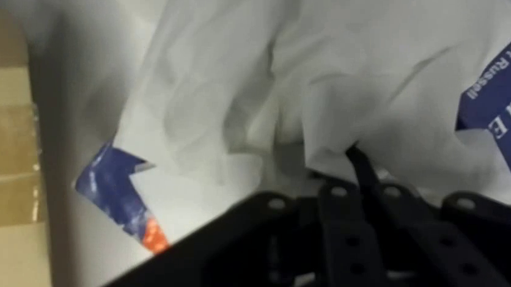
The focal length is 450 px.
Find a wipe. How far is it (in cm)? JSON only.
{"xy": [340, 18], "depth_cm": 15.0}
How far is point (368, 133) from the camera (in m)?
0.15
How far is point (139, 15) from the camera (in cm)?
21.5
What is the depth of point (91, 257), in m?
0.25
